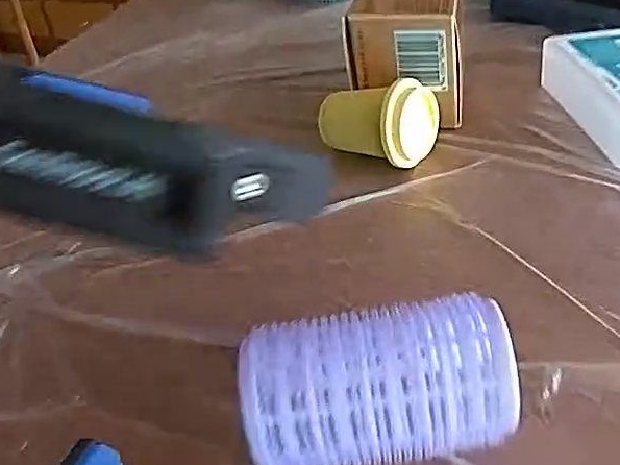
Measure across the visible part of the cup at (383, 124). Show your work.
Real span ≈ 5.1 cm
Edge pixels: (317, 124), (440, 124)
Span in the image = 440 − 317 = 123 px
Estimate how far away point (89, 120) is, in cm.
9.2
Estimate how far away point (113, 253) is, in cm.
24.2
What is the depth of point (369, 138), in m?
0.255
